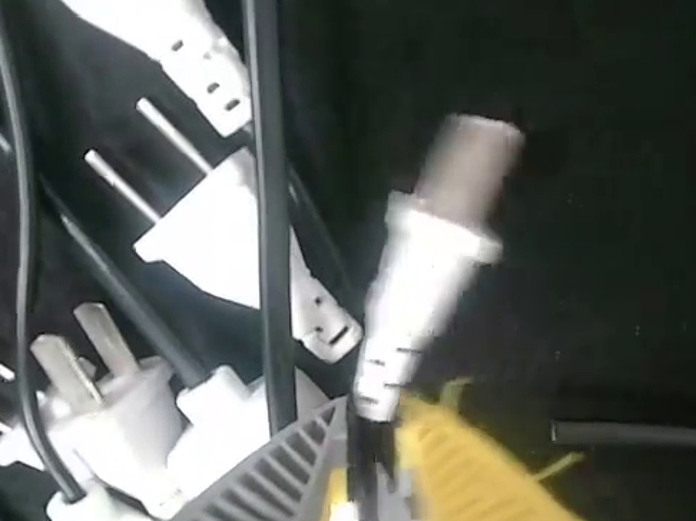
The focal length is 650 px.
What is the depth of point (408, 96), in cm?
10.9
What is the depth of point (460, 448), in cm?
11.1
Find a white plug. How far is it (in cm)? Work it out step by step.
Location: (400, 314)
Endpoints: (410, 380), (469, 117)
Size in pixels = sqrt((469 - 410)**2 + (380 - 117)**2) = 270 px
Real size ~ 5.0 cm
Distance = focal length * real size / size in pixels = 650 * 5.0 / 270 = 12.0 cm
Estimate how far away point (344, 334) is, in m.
0.115
